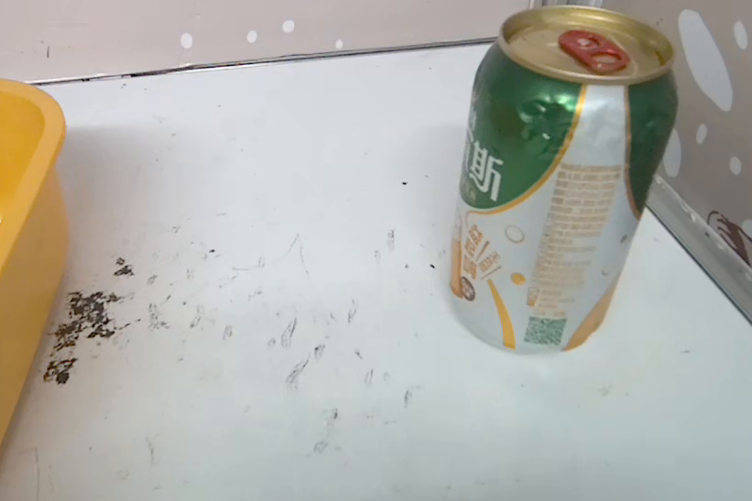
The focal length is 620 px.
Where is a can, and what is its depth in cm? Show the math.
Pixel: (576, 90)
Opposite edges: (465, 150), (643, 206)
Size in the image = √((643 - 465)² + (206 - 150)²) = 187 px
Physical size ≈ 6.0 cm
Distance from the camera = focal length × physical size / size in the image = 620 × 6.0 / 187 = 19.9 cm
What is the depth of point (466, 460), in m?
0.22
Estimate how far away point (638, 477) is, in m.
0.21
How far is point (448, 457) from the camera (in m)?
0.22
